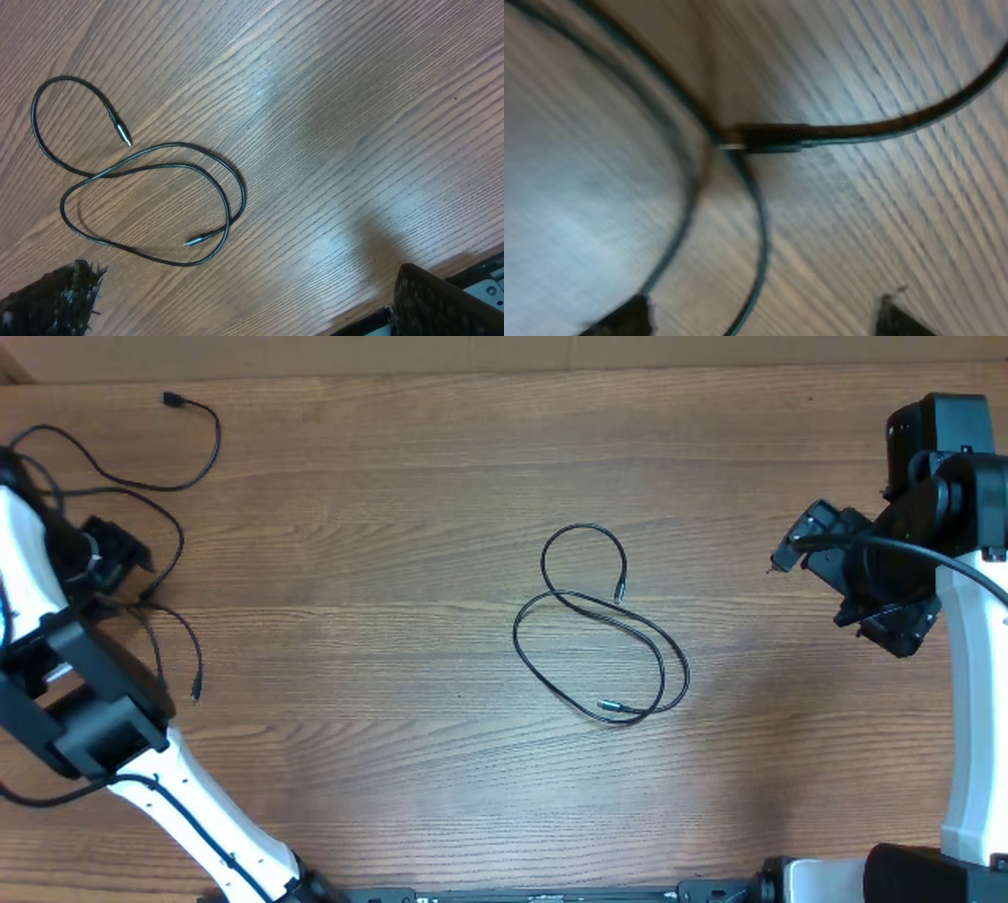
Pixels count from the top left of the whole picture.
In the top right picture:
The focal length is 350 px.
[request] Distance the end effector must still advance to draw even with the plug at column 766, row 139?
[reply] Moving straight along its axis, the tool tip reaches the level of the plug at column 766, row 139 after 0.066 m.
[request] To point the jaws dead-on at the plug at column 766, row 139, how much should they move horizontally and vertically in the gripper's own frame?
[reply] The gripper is lined up with the plug at column 766, row 139 once it moves 0.000 m right and 0.030 m up.
